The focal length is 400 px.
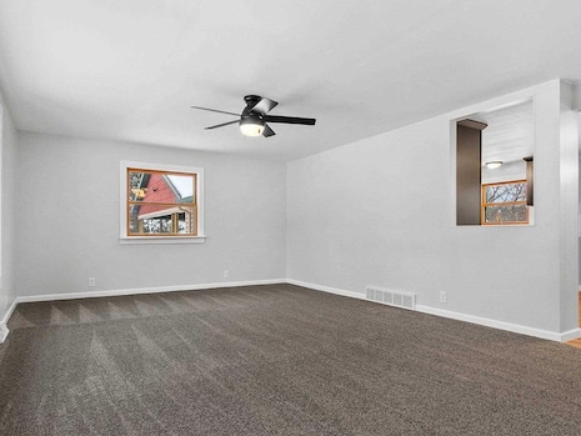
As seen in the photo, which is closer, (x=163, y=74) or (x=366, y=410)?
(x=366, y=410)

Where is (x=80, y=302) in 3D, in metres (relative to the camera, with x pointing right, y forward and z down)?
(-2.94, 5.37, 1.19)

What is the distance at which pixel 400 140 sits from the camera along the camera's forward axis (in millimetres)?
5433

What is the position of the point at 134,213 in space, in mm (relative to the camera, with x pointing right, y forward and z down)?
(-2573, 6421, -77)

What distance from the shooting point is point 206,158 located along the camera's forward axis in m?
7.00

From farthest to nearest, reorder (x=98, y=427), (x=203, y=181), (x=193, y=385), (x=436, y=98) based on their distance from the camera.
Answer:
(x=203, y=181)
(x=436, y=98)
(x=193, y=385)
(x=98, y=427)

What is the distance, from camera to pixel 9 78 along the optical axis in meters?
3.62

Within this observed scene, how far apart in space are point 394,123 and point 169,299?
401cm

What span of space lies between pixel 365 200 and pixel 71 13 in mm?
4367

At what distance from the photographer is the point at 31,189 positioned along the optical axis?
5512mm

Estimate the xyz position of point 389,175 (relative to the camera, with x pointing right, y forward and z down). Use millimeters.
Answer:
(1361, 5598, -581)

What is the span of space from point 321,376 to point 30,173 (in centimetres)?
511

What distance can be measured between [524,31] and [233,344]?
3335mm

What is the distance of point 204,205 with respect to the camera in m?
6.94

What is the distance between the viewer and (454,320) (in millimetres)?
4545

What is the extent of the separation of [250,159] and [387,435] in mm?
6091

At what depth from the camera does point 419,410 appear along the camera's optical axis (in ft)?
7.35

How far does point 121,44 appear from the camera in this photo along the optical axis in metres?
3.05

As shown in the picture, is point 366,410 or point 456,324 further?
point 456,324

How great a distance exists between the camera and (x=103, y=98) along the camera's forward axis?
13.8ft

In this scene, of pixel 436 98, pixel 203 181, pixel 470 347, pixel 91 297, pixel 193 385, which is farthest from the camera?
pixel 203 181

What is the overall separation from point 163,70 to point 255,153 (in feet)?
11.5
